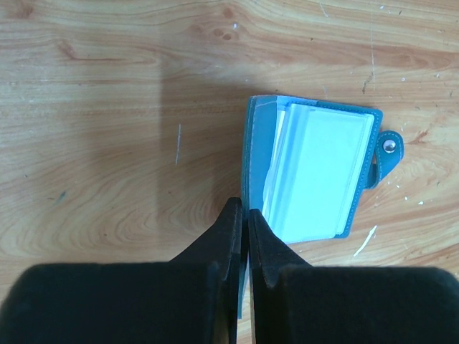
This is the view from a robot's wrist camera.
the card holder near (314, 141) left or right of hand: right
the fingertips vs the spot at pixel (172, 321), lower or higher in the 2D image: higher
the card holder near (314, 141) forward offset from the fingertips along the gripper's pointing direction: 5.9 centimetres
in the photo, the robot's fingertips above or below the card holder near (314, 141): below
